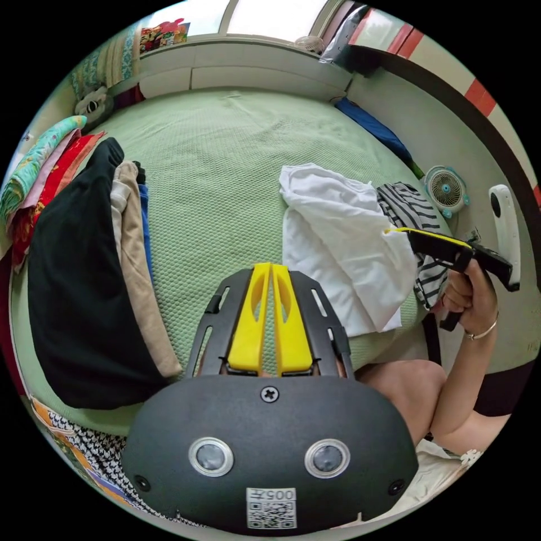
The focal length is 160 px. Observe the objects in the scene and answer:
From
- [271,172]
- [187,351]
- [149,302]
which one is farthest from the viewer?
[271,172]

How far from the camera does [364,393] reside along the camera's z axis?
0.044 m

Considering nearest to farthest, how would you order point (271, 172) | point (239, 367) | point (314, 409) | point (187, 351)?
point (314, 409)
point (239, 367)
point (187, 351)
point (271, 172)

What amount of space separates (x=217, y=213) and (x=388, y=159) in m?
1.007

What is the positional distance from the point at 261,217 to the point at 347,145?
0.637 meters

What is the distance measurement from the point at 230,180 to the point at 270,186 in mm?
94

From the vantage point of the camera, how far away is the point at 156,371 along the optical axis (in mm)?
149

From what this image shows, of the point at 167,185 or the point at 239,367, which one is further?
the point at 167,185

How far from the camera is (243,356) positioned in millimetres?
65

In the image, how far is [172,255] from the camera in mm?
241

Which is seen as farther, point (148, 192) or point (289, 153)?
point (289, 153)

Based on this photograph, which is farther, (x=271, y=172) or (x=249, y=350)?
(x=271, y=172)

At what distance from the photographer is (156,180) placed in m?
0.272

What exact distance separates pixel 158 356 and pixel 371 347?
398 millimetres

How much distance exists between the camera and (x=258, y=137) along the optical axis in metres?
0.398

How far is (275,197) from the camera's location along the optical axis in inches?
13.03

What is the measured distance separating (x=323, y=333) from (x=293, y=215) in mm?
293

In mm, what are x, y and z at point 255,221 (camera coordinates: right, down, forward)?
(-35, -103, 299)

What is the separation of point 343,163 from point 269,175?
316 mm

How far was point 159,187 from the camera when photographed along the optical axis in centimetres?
26.7

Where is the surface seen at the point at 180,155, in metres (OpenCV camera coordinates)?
(-0.251, -0.322, 0.311)

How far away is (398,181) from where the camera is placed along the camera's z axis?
53.9cm

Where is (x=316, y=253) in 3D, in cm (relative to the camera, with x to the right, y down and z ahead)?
(9.0, -4.2, 31.0)
